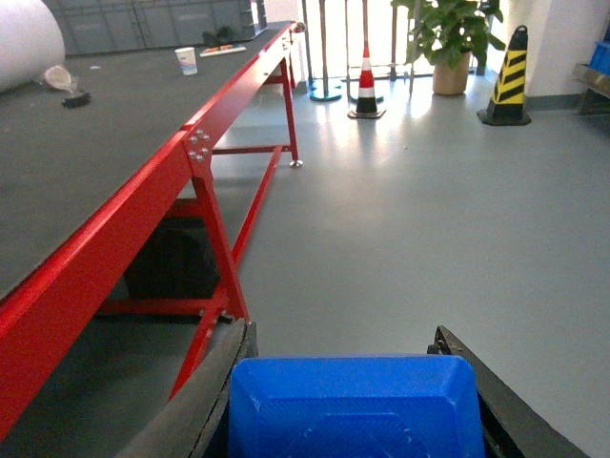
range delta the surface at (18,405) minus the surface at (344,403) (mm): 396
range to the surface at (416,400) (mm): 61
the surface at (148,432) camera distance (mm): 64
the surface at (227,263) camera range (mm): 1235
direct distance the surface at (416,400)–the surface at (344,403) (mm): 11
